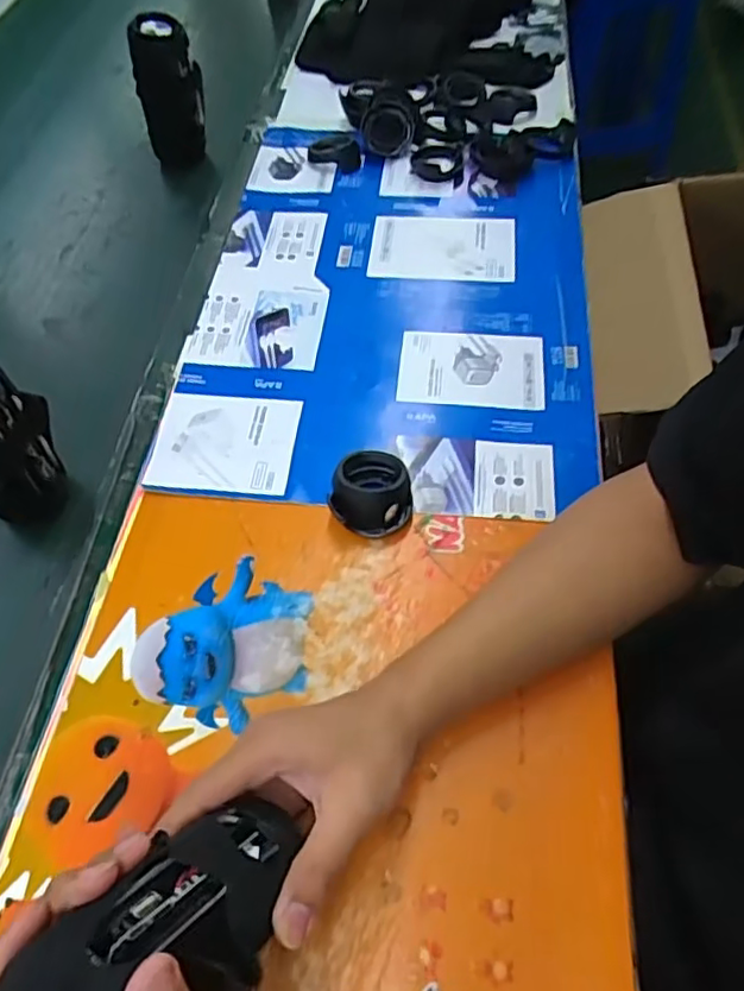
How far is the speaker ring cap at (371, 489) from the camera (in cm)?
55.0
